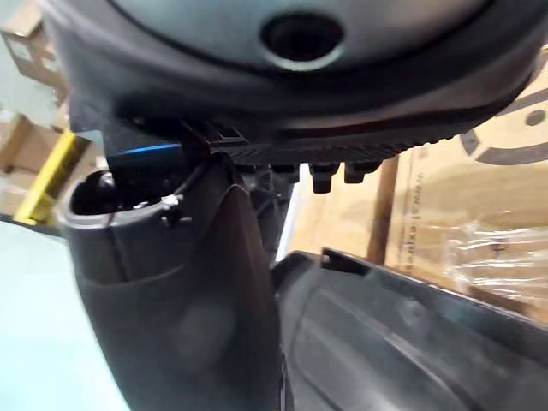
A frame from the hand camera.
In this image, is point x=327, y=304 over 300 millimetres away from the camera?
no
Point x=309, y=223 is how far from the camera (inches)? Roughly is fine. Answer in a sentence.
In this image, the depth of point x=309, y=223 is roughly 12 inches.
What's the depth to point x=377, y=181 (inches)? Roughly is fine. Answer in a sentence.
Measured from the camera, point x=377, y=181 is 9 inches away.
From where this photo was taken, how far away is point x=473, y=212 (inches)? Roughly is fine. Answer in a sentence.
The z-distance from the camera to point x=473, y=212 is 6 inches.
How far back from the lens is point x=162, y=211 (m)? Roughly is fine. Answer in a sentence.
The camera is separated from point x=162, y=211 by 0.04 metres.
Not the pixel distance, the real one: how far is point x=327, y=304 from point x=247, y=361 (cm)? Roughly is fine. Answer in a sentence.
The segment joining point x=327, y=304 and point x=247, y=361 has a length of 15 centimetres.
